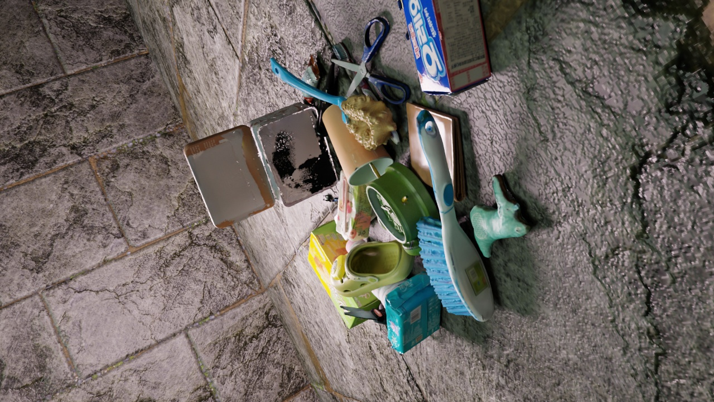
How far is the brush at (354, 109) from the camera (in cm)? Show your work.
Edges: (271, 57), (379, 146)
True size across the view ≈ 21.0 cm
Size in pixels = sqrt((379 - 271)^2 + (146 - 57)^2) = 140 px
Focal length ≈ 510 px
Distance = focal length * true size / size in pixels = 510 * 21.0 / 140 = 76.5 cm
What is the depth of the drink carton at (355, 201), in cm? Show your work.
Edges: (341, 171), (365, 238)
True size across the view ≈ 12.6 cm
Size in pixels = sqrt((365 - 341)^2 + (238 - 171)^2) = 71 px
Distance = focal length * true size / size in pixels = 510 * 12.6 / 71 = 90.5 cm
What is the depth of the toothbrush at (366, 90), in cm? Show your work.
Edges: (334, 44), (398, 144)
True size across the view ≈ 17.8 cm
Size in pixels = sqrt((398 - 334)^2 + (144 - 44)^2) = 119 px
Distance = focal length * true size / size in pixels = 510 * 17.8 / 119 = 76.3 cm
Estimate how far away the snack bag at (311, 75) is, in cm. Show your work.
Edges: (316, 59), (303, 99)
True size across the view ≈ 7.5 cm
Size in pixels = sqrt((316 - 303)^2 + (99 - 59)^2) = 42 px
Distance = focal length * true size / size in pixels = 510 * 7.5 / 42 = 91.1 cm
